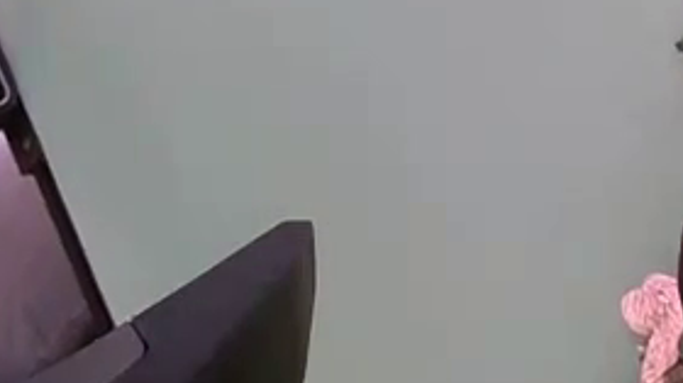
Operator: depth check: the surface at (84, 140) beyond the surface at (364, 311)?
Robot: Yes
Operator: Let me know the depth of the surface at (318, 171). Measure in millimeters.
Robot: The camera sees the surface at (318, 171) at a depth of 247 mm.
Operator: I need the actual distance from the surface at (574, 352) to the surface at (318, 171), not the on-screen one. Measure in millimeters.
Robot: distance from the surface at (574, 352) to the surface at (318, 171) is roughly 94 mm
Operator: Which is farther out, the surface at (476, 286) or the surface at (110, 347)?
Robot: Of the surface at (476, 286) and the surface at (110, 347), the more distant from the viewpoint is the surface at (476, 286).
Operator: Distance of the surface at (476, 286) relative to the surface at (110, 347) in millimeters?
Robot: Measured point to point, the surface at (110, 347) and the surface at (476, 286) are 153 mm apart.
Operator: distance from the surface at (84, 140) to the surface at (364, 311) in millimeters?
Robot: The real-world distance between the surface at (84, 140) and the surface at (364, 311) is approximately 145 mm.
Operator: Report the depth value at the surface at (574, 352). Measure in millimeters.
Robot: The camera is separated from the surface at (574, 352) by 198 mm.
